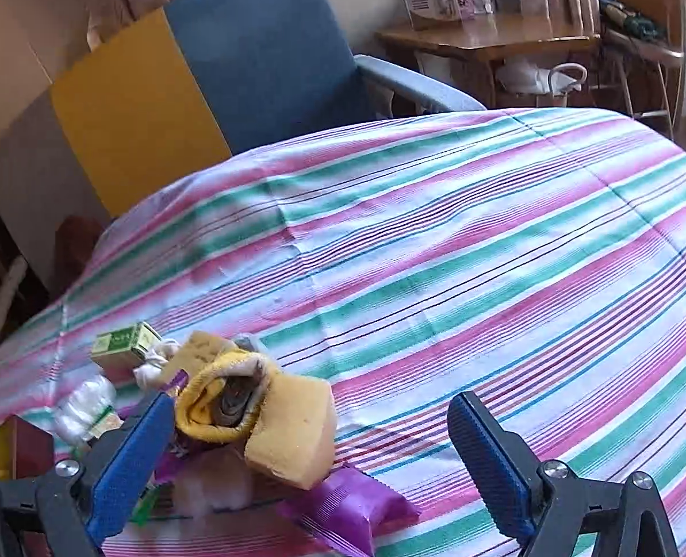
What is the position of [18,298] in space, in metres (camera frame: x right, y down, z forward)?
(-0.991, 0.048, 0.744)

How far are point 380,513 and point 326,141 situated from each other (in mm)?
378

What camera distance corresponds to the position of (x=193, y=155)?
0.773 meters

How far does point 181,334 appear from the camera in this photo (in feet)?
0.999

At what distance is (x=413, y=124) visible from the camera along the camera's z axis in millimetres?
419

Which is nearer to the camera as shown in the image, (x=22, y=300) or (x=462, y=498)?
(x=462, y=498)

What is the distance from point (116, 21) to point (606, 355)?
4.015 feet

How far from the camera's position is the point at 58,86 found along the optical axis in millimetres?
590

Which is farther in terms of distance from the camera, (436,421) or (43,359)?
(43,359)

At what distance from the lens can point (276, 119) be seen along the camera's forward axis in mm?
779

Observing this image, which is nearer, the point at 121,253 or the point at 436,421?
the point at 436,421

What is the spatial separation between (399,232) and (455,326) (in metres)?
0.111

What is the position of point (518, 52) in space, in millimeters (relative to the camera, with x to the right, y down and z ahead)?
(410, -511, 608)

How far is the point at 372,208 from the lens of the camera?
351 mm

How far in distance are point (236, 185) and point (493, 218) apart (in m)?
0.267

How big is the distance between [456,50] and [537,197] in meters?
0.550

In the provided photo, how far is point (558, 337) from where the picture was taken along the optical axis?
0.695 ft

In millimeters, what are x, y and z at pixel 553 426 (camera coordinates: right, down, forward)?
(130, 87, 174)

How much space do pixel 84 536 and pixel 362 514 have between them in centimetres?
13.2

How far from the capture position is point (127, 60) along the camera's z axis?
61.5cm

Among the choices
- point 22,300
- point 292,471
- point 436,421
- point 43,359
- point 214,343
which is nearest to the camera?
point 292,471

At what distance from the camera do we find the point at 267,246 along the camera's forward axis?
0.350 metres

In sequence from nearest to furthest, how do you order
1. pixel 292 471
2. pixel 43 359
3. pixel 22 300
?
pixel 292 471, pixel 43 359, pixel 22 300
